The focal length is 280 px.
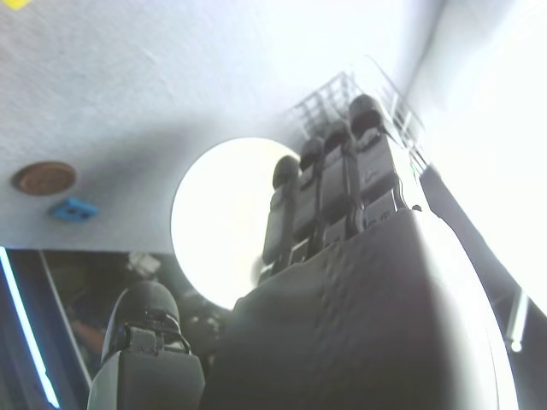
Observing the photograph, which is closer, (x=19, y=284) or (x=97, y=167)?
(x=97, y=167)

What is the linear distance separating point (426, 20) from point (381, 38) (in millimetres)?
79

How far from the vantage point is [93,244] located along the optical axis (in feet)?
1.38

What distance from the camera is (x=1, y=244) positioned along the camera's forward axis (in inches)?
12.05

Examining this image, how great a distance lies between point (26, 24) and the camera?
15.5 centimetres

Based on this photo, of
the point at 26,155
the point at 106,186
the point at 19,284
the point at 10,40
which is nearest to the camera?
the point at 10,40

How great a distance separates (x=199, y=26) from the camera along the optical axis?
216mm

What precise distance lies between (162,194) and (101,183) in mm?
98

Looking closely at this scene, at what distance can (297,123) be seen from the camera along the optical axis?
0.43 m

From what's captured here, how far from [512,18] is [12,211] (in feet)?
1.93

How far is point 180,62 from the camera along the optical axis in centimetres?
23.5

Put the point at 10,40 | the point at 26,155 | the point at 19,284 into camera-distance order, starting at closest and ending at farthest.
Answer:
the point at 10,40, the point at 26,155, the point at 19,284

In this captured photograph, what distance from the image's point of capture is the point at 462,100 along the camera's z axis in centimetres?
47.3

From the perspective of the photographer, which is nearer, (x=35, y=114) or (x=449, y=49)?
(x=35, y=114)

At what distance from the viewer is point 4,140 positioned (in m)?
0.21

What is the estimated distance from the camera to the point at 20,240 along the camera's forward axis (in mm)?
319

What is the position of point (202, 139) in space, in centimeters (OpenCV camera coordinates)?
(-10.9, -9.6, 34.5)

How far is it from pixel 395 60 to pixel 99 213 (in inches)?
18.64

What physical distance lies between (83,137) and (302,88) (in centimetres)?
24.8

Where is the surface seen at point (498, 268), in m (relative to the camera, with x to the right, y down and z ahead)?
(0.508, 0.125, 0.689)

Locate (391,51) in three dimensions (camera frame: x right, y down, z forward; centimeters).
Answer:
(14.2, -23.7, 40.0)

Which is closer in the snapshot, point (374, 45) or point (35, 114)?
point (35, 114)

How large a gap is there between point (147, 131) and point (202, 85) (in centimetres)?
7.2
